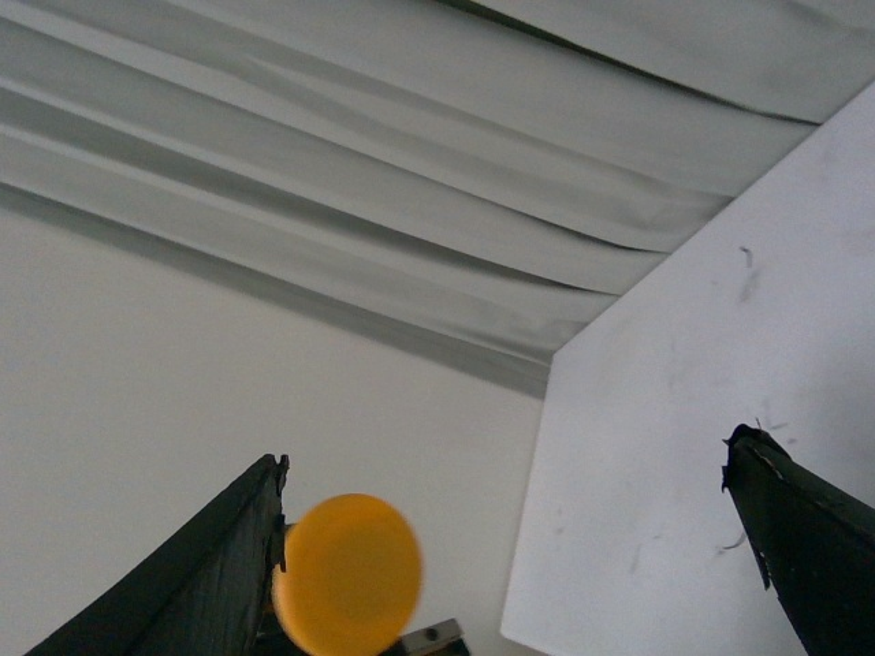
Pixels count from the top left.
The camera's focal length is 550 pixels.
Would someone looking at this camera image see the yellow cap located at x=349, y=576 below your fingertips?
yes
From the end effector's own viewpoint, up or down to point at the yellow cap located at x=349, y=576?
down
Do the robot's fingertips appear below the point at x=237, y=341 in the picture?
yes
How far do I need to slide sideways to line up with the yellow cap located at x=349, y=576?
left: 2.8 cm
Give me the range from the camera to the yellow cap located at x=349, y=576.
12.5 cm
